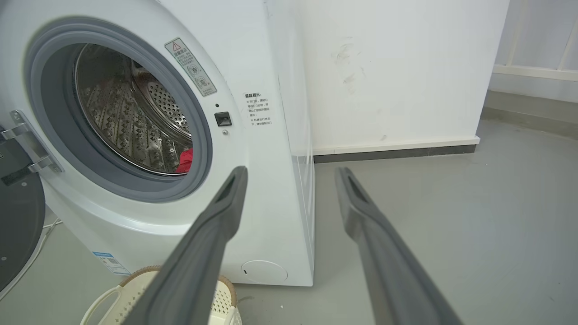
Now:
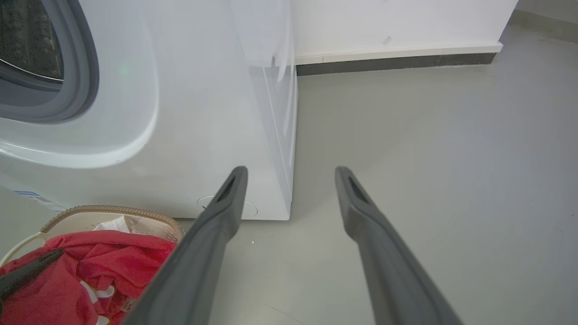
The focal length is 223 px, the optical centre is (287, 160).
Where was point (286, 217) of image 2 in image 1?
[310, 284]
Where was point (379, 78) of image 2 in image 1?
[382, 165]
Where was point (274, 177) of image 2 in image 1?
[303, 245]
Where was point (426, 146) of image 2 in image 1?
[424, 222]
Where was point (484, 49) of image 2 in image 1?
[465, 142]
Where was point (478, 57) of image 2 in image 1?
[462, 148]
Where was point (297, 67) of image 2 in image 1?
[314, 156]
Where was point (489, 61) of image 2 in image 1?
[472, 151]
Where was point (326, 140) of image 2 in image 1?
[341, 217]
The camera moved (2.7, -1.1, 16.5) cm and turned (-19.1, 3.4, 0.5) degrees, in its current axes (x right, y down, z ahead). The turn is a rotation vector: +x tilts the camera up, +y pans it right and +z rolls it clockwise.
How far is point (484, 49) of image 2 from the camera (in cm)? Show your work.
Match in image 1: (465, 142)
Lens distortion: too large to triangulate
Estimated depth ~ 70.6 cm
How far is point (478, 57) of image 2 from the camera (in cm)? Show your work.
Match in image 1: (462, 148)
Lens distortion: too large to triangulate
Estimated depth ~ 73.5 cm
